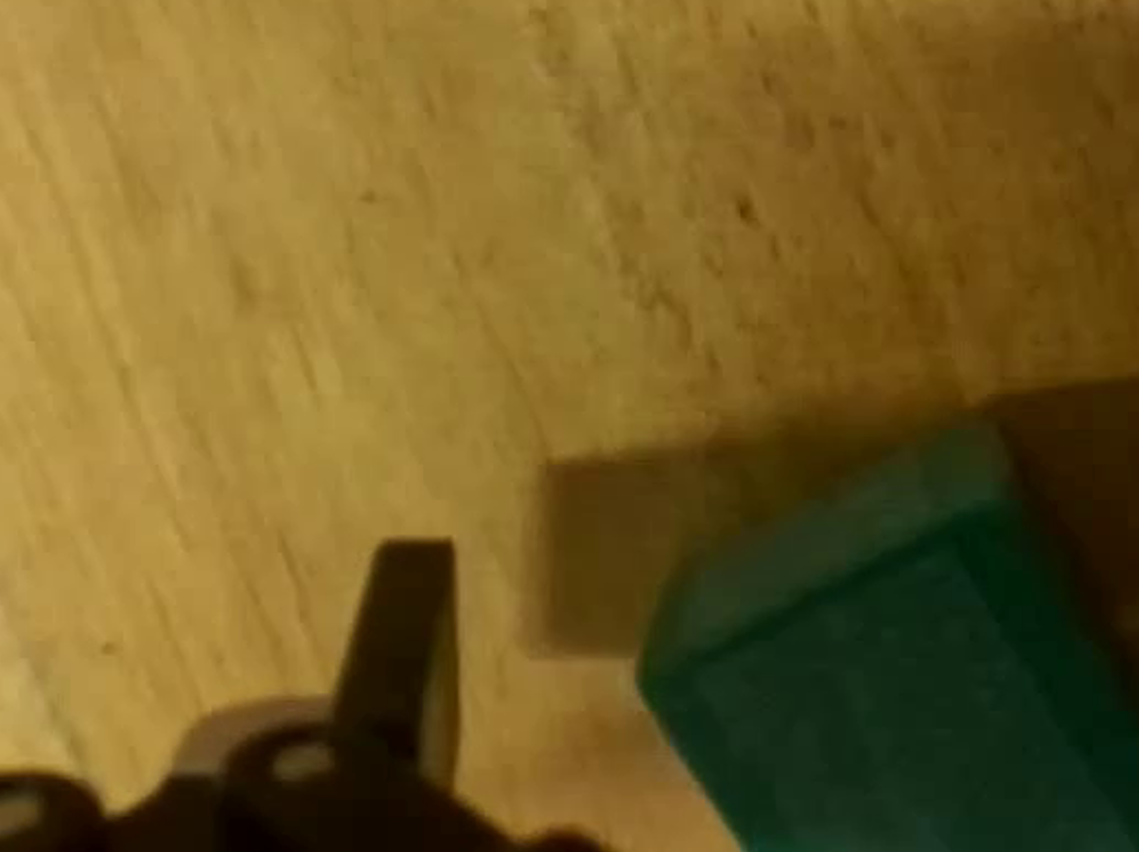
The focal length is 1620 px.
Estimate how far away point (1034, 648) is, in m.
0.14
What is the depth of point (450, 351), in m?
0.17
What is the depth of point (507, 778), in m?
0.18
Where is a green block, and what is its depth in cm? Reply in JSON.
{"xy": [917, 734], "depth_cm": 14.2}
